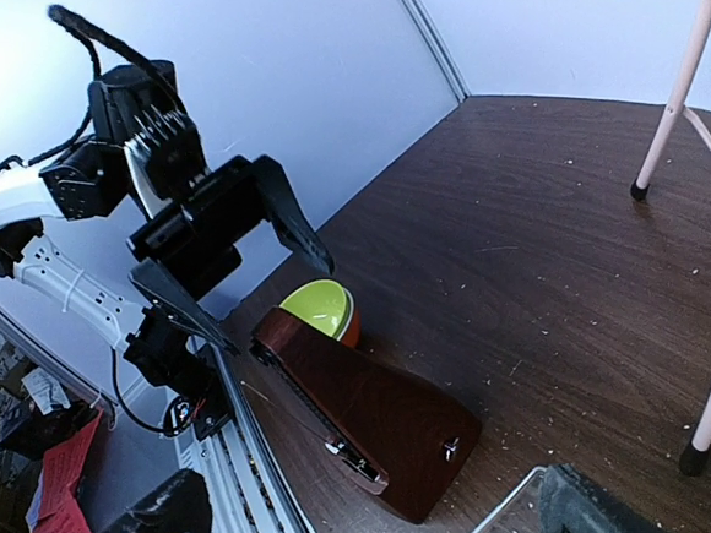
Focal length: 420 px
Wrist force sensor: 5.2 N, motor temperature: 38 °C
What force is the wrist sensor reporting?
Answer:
The wrist sensor is reporting a force of 5.2 N.
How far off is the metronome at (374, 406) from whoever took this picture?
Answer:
25.9cm
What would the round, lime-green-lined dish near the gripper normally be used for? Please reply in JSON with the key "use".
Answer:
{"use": "holding food"}
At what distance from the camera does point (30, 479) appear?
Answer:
64.1cm
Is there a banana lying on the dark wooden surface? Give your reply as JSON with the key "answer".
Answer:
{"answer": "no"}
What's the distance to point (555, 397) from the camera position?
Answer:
30.6cm
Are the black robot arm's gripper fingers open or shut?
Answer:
Open
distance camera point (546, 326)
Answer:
36.0cm
